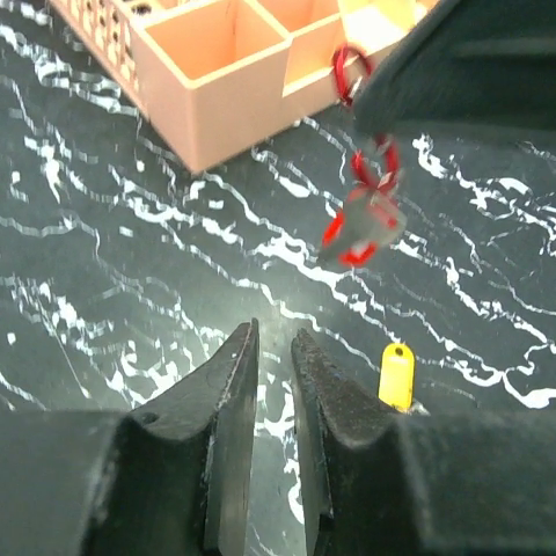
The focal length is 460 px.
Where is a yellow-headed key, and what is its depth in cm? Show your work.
Location: (396, 371)
Opposite edges: (380, 376), (412, 378)
Size in pixels = sqrt((412 - 380)**2 + (378 - 376)**2) = 32 px
True size ~ 2.1 cm
Distance from the camera = focal length * true size / size in pixels = 460 * 2.1 / 32 = 30.2 cm
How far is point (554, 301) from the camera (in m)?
0.349
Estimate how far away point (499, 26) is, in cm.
11.0
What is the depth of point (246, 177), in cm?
36.1
